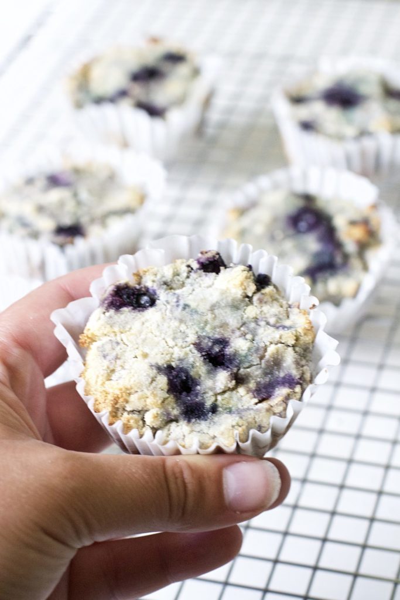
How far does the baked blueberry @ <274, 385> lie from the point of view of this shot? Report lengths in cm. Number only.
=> 28.1
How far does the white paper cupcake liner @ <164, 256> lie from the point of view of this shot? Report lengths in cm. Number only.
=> 30.7
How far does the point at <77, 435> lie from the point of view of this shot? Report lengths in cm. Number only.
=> 34.0
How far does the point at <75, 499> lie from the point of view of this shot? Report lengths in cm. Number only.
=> 25.9
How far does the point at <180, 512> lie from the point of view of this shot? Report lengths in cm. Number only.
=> 26.9
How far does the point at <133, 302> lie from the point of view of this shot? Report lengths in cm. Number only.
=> 29.3
